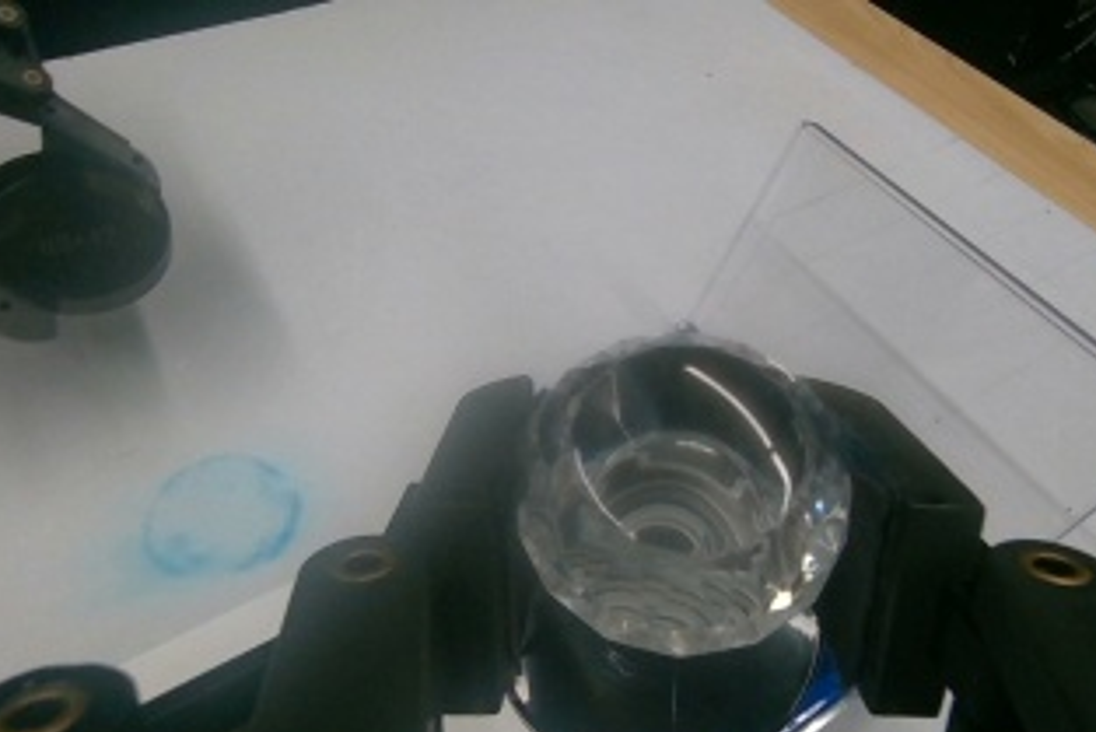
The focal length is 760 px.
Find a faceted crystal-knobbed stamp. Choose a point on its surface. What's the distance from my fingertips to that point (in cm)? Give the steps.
Where the fingertips would meet: at (660, 464), depth ≈ 11.2 cm
Faceted crystal-knobbed stamp: at (719, 576), depth ≈ 8.2 cm
Forward = object depth - fingertip depth = 8.2 - 11.2 = -3.0 cm
Right of the fingertips ≈ 0.4 cm
Down from the fingertips ≈ 1.0 cm
Distance = √(forward² + right² + down²) = √((-3.0)² + 0.4² + 1.0²) = 3.2 cm
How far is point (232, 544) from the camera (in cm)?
24.1
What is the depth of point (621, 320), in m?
0.308
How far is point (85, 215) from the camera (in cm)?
23.7
